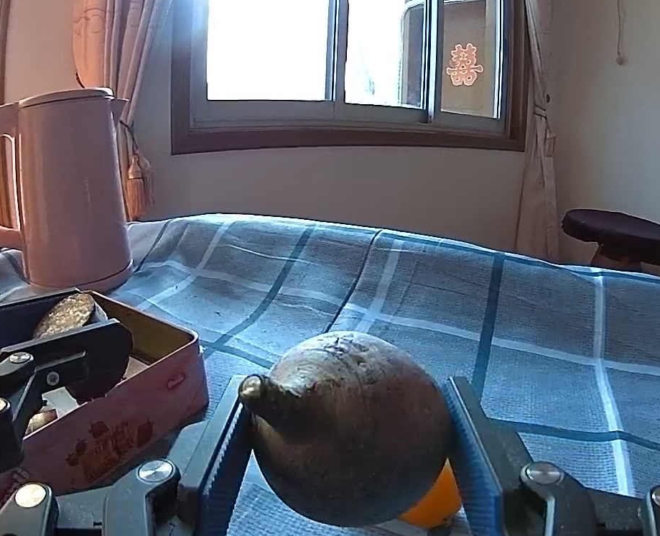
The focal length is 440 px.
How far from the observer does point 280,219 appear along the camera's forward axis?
0.520 meters

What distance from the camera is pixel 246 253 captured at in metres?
0.481

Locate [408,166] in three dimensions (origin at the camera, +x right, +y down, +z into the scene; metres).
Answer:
(0.317, -0.414, 1.745)

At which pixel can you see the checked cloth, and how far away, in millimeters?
[556,352], 335 millimeters

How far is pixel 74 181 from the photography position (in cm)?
42.0

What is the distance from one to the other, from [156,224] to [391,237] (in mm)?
329

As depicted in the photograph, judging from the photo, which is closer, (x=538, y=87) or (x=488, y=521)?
(x=488, y=521)

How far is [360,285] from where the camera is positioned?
42.7cm

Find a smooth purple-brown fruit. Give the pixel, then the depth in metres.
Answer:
[352,427], 0.089 metres

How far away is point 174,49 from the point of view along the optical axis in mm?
1085

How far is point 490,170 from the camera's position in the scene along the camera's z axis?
207.9 centimetres

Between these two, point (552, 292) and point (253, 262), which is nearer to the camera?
point (552, 292)

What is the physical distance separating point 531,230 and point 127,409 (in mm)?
2393

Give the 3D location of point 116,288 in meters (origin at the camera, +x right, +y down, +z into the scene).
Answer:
(-0.248, 0.023, 0.470)

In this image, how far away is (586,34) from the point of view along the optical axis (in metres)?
1.952

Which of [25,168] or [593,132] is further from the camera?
[593,132]

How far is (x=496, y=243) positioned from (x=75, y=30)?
2.140m

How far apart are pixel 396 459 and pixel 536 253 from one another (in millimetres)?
2460

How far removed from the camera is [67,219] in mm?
425
